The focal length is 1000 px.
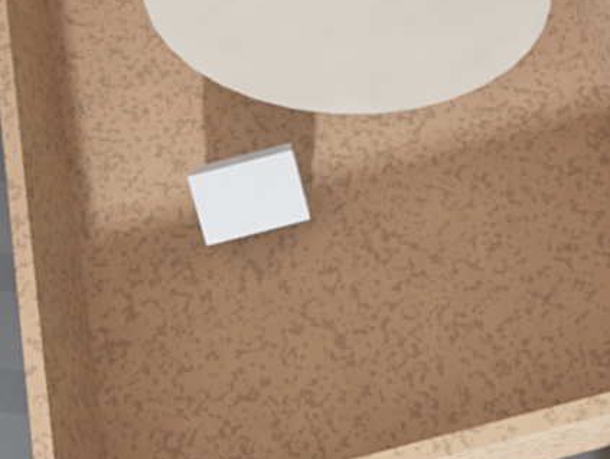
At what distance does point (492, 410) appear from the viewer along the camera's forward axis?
456 millimetres

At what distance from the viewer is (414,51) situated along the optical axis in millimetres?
492

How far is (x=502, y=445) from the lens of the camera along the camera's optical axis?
1.266ft

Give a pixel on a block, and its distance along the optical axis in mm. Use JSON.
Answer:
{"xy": [248, 194], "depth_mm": 473}

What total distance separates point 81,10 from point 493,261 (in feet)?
0.913

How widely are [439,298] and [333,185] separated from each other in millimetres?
81

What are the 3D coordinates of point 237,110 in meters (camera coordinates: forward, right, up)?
(0.537, -0.036, 0.064)

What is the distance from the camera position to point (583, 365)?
0.458 m

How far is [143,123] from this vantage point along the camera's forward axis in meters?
0.541

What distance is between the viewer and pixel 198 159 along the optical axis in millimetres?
528

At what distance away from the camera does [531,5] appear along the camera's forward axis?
48.8cm

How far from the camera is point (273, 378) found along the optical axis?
0.476 m

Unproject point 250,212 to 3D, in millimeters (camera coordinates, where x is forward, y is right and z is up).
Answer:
(474, -26, 8)
